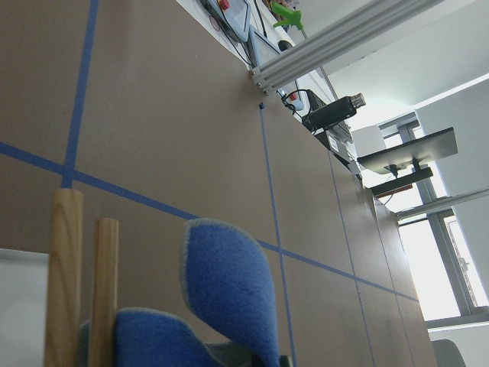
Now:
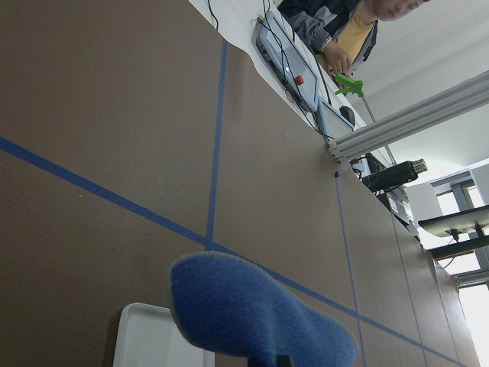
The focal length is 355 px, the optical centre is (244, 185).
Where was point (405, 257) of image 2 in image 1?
[341, 194]
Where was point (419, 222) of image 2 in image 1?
[358, 160]
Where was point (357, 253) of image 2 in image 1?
[284, 189]
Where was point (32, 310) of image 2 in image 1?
out of view
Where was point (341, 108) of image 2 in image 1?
[280, 42]
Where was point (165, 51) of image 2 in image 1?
out of view
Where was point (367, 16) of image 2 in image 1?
out of view
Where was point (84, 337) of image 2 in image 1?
out of view
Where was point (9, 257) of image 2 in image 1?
out of view
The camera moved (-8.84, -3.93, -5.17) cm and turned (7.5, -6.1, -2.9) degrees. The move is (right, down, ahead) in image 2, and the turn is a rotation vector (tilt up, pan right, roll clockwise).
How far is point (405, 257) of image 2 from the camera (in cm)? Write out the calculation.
In image 1: (341, 194)
Lens distortion: small
Corrected for the turn = (341, 194) rotated by (-7.5, 6.1, 2.9) degrees = (383, 248)
Shift in x = 383 - 405 = -22 px
Pixels from centre = 383 - 244 = 139 px
Depth = (focal length · move right - pixels from centre · move ahead) / shift = (355 · (-8.84) - 139 · (-5.17)) / (-22) = (-3138.2 - (-718.63)) / (-22) = -2419.57 / (-22) = 110.0 cm
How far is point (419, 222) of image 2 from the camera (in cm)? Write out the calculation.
In image 1: (358, 160)
Lens distortion: small
Corrected for the turn = (358, 160) rotated by (-7.5, 6.1, 2.9) degrees = (401, 214)
Shift in x = 401 - 419 = -18 px
Pixels from centre = 401 - 244 = 157 px
Depth = (focal length · move right - pixels from centre · move ahead) / shift = (355 · (-8.84) - 157 · (-5.17)) / (-18) = (-3138.2 - (-811.69)) / (-18) = -2326.51 / (-18) = 129.3 cm
